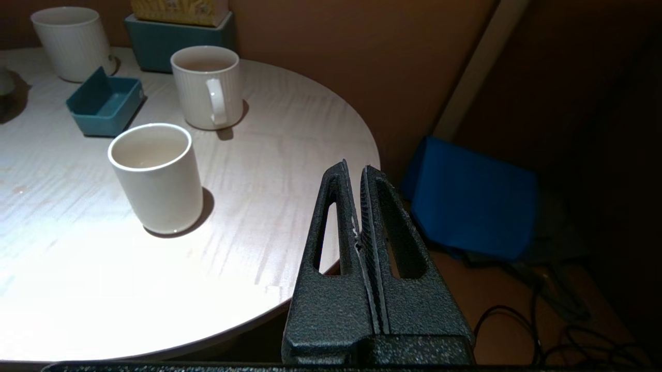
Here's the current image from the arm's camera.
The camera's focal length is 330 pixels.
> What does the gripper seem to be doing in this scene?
Approaching items on a table
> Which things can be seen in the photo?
A round table with pale cups and teal containers, a black gripper, a blue object on the floor and some dark cables.
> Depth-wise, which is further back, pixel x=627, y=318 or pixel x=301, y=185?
Pixel x=627, y=318.
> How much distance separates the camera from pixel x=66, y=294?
Roughly 30.7 centimeters.
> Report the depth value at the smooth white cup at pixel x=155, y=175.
Roughly 29.8 centimeters.
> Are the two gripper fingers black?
Yes, both gripper fingers are black.
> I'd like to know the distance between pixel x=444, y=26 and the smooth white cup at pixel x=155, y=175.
Roughly 64.0 centimeters.
